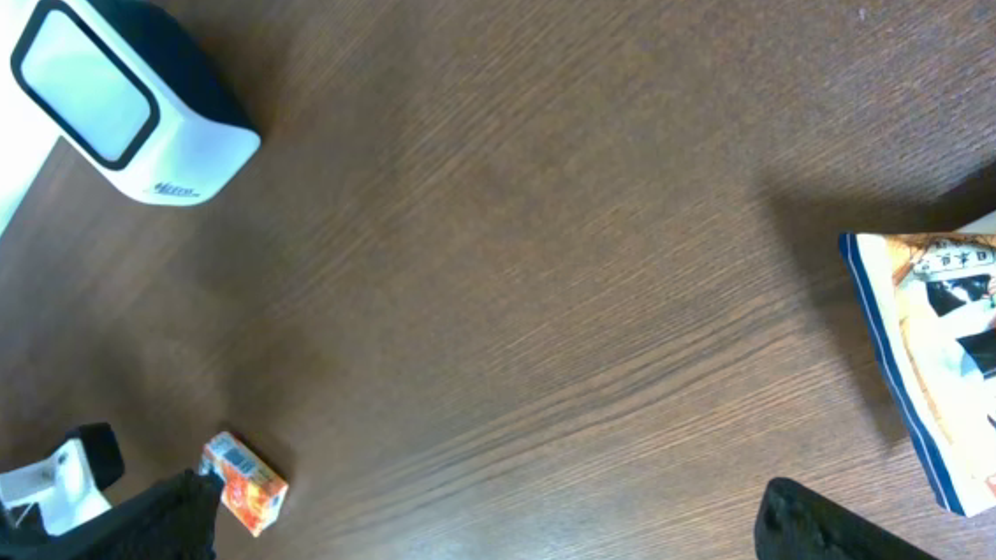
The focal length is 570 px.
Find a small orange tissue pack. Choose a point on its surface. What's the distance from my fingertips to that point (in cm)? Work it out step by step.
Where the fingertips would meet: pixel (481, 506), depth ≈ 9.5 cm
Small orange tissue pack: pixel (254, 492), depth ≈ 45.4 cm
Forward = object depth - fingertip depth = 45.4 - 9.5 = 35.9 cm
Right of the fingertips ≈ -18.2 cm
Down from the fingertips ≈ 12.1 cm
Straight-line distance = sqrt(forward^2 + right^2 + down^2) = sqrt(35.9^2 + (-18.2)^2 + 12.1^2) = 42.0 cm
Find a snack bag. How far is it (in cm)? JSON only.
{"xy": [954, 287], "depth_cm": 21.2}
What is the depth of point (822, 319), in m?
0.28
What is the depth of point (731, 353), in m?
0.30
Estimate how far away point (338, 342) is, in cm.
41.0
